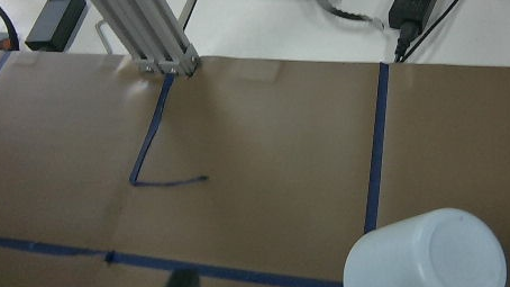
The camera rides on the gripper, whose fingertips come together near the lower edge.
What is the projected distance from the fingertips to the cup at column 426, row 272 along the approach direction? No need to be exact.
around 11 centimetres

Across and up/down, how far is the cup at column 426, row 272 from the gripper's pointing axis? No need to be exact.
4 centimetres right and 5 centimetres down

